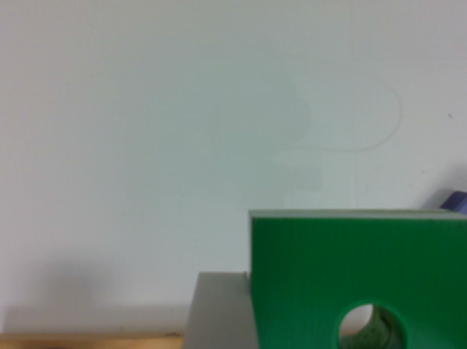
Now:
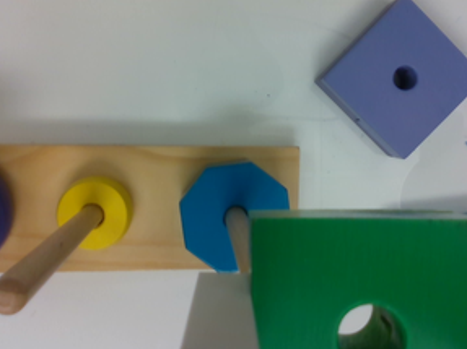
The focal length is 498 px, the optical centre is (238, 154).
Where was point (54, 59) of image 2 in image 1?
[143, 250]
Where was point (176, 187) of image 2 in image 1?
out of view
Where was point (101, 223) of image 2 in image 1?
out of view
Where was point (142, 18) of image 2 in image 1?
[223, 210]
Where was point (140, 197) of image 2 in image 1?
out of view
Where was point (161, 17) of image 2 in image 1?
[240, 208]
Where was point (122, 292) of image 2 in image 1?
out of view
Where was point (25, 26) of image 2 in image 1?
[117, 222]
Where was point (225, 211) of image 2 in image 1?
out of view
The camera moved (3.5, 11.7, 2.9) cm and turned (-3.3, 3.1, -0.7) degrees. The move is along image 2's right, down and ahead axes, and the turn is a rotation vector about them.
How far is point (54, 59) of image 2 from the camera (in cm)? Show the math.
Same point in image 1: (143, 250)
Lens distortion: small
Without the rotation = (143, 250) rotated by (3.3, -3.1, 0.7) degrees = (115, 220)
Shift in y = 220 − 59 = 161 px
Pixels from centre = 220 − 154 = 66 px
Depth = (focal length × move down − pixels from centre × move ahead) ÷ shift = (498 × 11.7 − 66 × 2.9) ÷ 161 = (5826.6 − 191.4) ÷ 161 = 5635.2 ÷ 161 = 35.0 cm
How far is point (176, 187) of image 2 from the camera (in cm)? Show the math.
Same point in image 1: out of view, so can't triangulate
Estimated depth ≈ 34.4 cm
